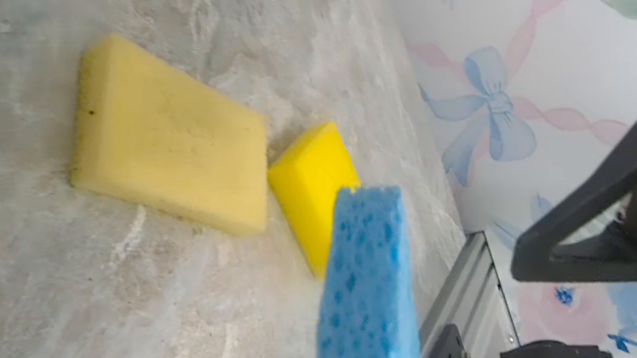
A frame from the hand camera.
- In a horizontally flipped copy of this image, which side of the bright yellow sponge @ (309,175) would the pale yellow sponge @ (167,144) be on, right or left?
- right
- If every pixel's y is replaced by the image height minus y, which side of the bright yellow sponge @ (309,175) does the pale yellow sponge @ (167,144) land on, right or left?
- left
